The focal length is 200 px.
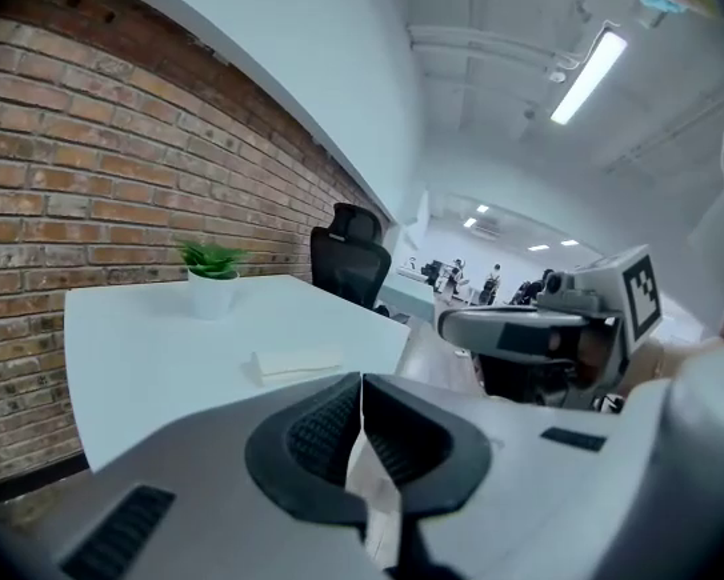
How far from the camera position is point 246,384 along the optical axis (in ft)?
0.877

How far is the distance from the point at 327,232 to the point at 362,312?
1.494 ft

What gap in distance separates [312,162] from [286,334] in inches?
37.12

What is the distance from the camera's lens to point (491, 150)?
2.289m

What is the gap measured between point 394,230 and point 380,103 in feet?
6.268

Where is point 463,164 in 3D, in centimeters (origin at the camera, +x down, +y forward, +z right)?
(-182.5, 245.0, 150.5)

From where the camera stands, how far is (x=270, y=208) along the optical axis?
2.716 ft

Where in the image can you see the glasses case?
(296, 362)

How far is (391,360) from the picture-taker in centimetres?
48.4

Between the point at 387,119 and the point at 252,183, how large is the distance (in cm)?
120.6

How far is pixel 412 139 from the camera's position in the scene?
6.494 ft

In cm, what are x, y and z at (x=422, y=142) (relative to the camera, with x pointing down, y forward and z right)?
(-212.3, 239.8, 87.6)

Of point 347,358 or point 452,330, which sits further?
point 347,358

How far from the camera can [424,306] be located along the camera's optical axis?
143.9cm

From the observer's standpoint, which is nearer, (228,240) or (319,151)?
(228,240)

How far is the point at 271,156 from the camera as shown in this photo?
0.705 meters

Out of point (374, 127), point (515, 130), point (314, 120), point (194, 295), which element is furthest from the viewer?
point (515, 130)

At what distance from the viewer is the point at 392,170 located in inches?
68.92
